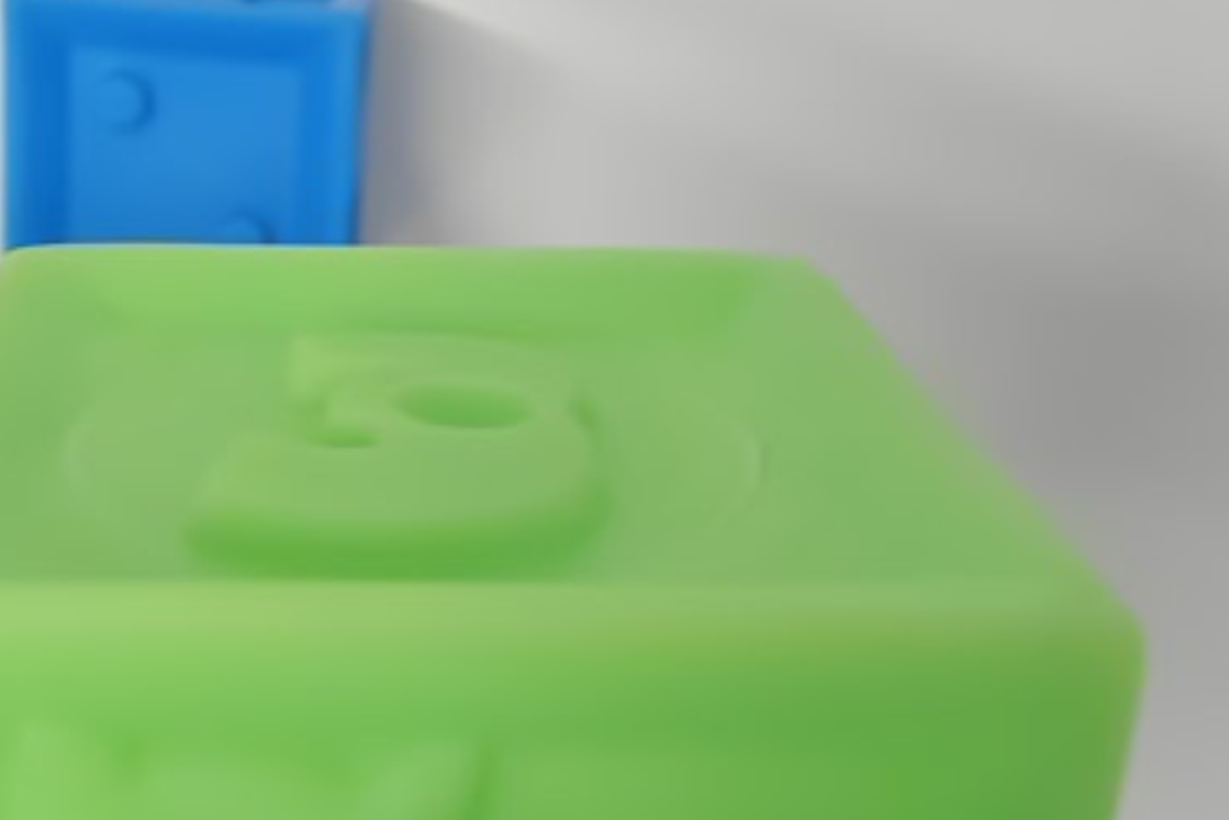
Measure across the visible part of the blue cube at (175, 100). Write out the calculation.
Actual size ≈ 5.3 cm
Edge pixels: (8, 100), (360, 100)
Apparent size = 360 − 8 = 352 px
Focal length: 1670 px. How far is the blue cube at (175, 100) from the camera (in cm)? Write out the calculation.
Depth = focal length × actual size / apparent size = 1670 × 5.3 / 352 = 25.1 cm
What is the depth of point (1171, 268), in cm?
30.7
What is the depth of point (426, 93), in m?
0.299
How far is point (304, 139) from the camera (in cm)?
25.3
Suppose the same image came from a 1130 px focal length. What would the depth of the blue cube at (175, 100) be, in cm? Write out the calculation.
Depth = focal length × actual size / apparent size = 1130 × 5.3 / 352 = 17.0 cm
